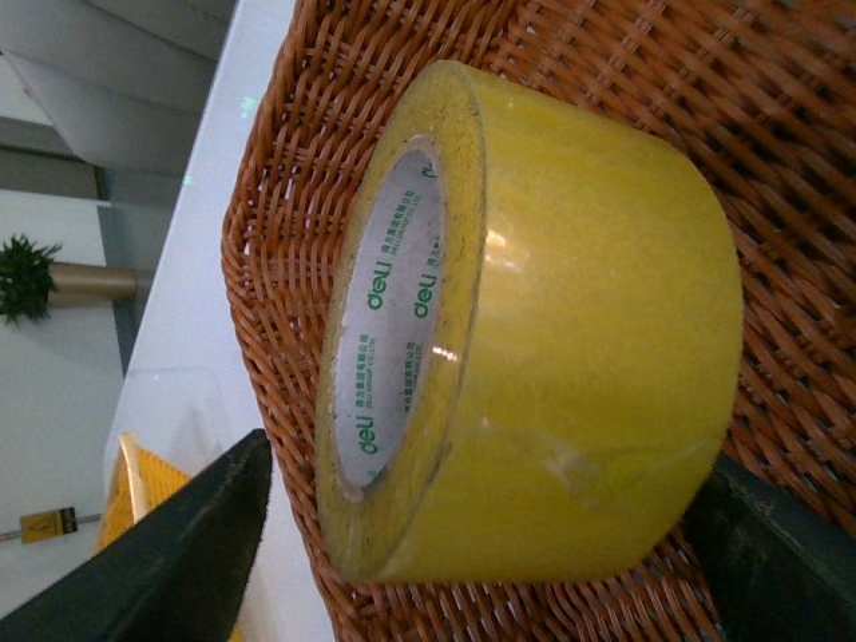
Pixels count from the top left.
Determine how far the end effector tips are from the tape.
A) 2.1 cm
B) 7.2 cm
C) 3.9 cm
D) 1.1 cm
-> C) 3.9 cm
